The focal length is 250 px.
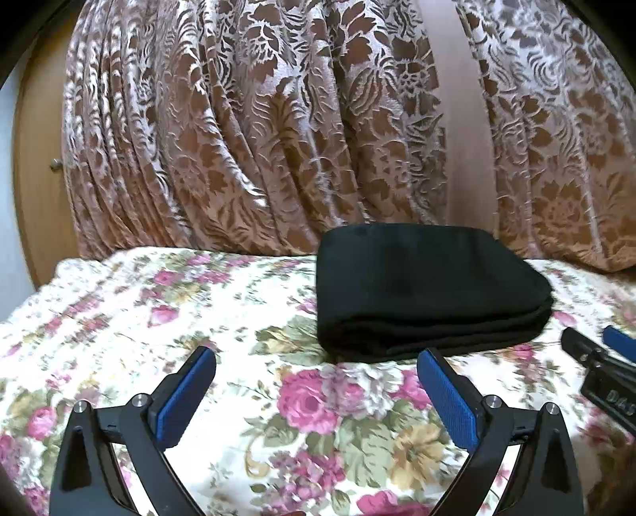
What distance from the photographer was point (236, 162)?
0.410 m

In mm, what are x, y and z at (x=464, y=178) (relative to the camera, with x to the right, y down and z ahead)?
(258, -171, 343)

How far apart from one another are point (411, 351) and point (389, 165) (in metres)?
0.310

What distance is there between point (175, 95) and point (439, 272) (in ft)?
1.814

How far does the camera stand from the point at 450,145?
324 millimetres

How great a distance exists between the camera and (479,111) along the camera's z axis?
26.8 centimetres

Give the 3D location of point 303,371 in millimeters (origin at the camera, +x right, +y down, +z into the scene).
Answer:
(-11, 84, 204)

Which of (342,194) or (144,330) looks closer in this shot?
(144,330)

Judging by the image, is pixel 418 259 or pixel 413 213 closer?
pixel 418 259

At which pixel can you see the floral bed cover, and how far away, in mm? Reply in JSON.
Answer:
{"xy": [159, 318], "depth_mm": 295}

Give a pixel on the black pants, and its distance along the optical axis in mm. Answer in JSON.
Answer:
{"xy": [429, 290], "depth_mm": 228}

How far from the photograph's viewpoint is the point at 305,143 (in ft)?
1.254

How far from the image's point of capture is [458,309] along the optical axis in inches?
7.96

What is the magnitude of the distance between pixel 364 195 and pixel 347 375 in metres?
0.354

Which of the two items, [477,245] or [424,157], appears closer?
[477,245]

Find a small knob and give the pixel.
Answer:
[56, 164]

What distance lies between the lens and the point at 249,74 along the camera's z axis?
31.3 centimetres

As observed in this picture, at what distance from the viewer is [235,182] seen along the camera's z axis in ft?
1.352

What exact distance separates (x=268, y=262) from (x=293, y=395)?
0.307 metres

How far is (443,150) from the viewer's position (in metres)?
0.361
